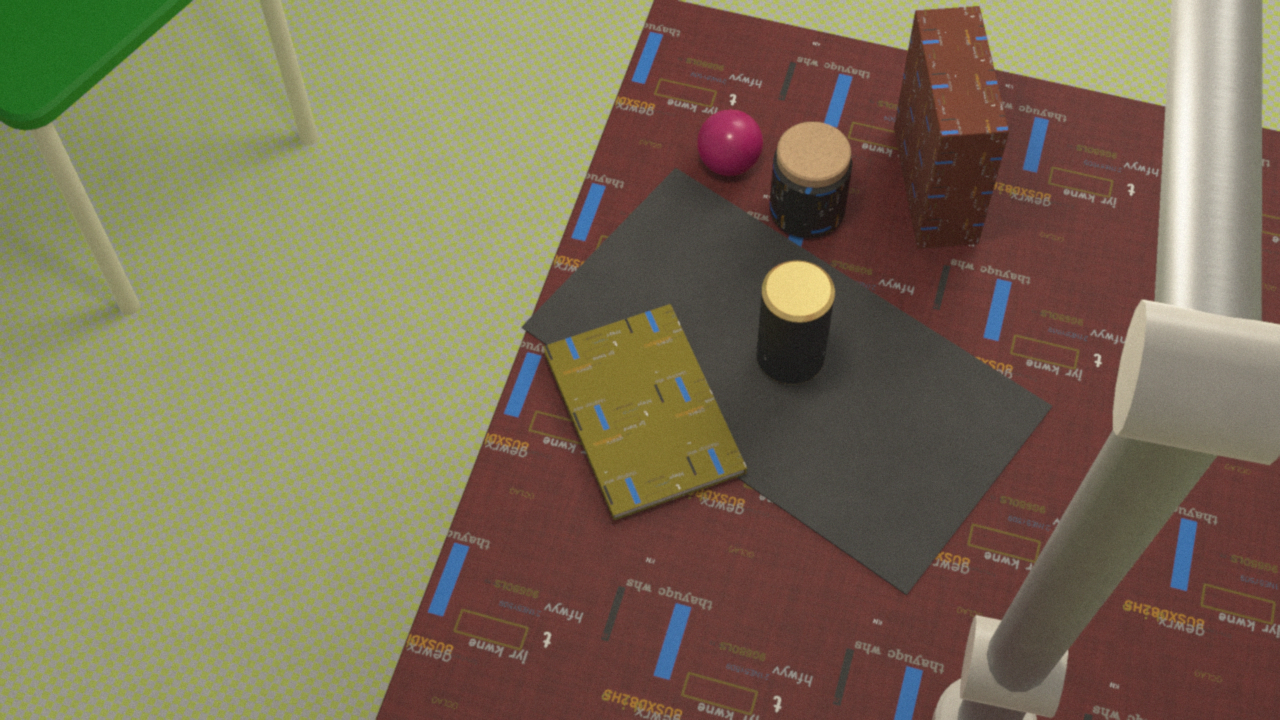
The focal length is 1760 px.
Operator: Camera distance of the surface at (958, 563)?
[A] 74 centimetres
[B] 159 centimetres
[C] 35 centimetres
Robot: [B] 159 centimetres
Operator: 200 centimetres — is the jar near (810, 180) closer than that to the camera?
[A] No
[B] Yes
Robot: [B] Yes
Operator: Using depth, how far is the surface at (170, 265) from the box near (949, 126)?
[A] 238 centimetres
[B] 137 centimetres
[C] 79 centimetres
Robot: [B] 137 centimetres
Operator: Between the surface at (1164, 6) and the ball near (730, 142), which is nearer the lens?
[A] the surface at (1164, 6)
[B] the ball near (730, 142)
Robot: [B] the ball near (730, 142)
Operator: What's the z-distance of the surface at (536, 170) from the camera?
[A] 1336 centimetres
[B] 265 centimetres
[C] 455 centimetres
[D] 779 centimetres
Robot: [B] 265 centimetres
